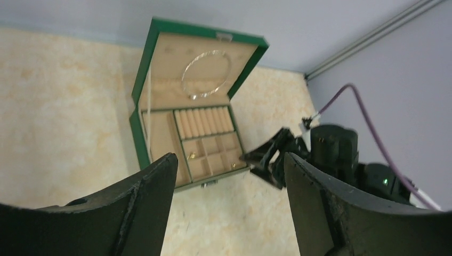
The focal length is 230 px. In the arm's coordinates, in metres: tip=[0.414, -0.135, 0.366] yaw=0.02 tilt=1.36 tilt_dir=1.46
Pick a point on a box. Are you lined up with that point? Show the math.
Box: pixel (200, 58)
Spot straight below the gripper: (128, 210)
Gap right in the picture ≈ 0.049 m
Gap up in the picture ≈ 0.251 m
Picture right, in the arm's axes = (cos(yaw), sin(yaw)) = (cos(0.02), sin(0.02)) = (1.000, 0.020)
Picture up, in the arm's axes = (-sin(yaw), cos(yaw)) = (-0.020, 1.000)
Move = gap right × picture right + gap up × picture up = 0.049 × (1.000, 0.020) + 0.251 × (-0.020, 1.000) = (0.044, 0.252) m
New position = tip + move = (0.414, -0.135) + (0.044, 0.252) = (0.458, 0.117) m
Length of the move = √(0.044² + 0.252²) = 0.256 m
Lined up (within 0.02 m)? 0.256 ≥ 0.02, so no
